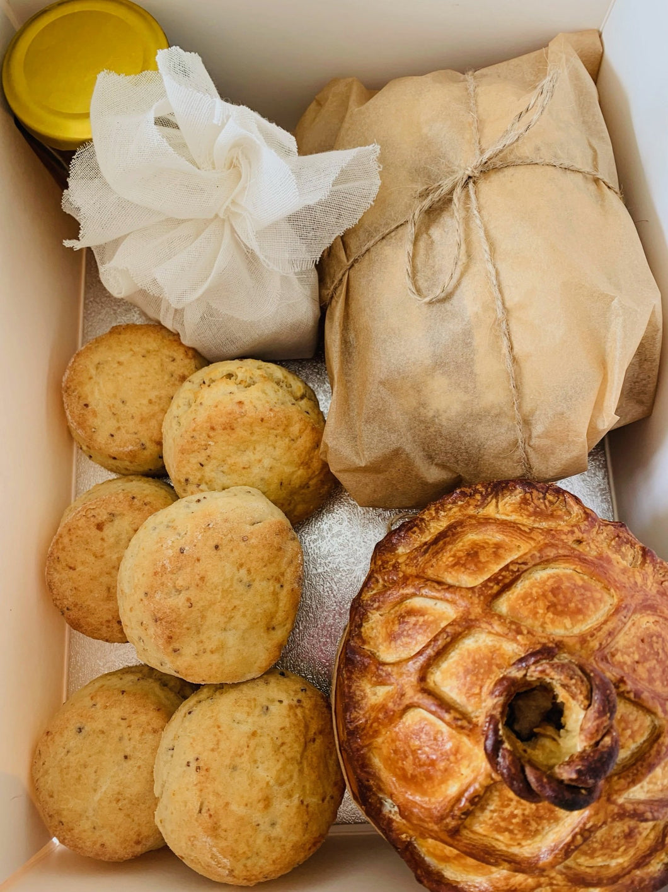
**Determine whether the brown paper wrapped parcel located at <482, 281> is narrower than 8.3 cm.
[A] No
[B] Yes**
A

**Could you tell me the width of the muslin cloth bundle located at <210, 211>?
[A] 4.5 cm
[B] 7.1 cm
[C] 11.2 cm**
C

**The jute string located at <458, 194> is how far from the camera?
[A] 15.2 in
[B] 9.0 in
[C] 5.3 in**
A

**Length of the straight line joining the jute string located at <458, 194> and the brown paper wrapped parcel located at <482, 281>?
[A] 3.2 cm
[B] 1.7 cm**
A

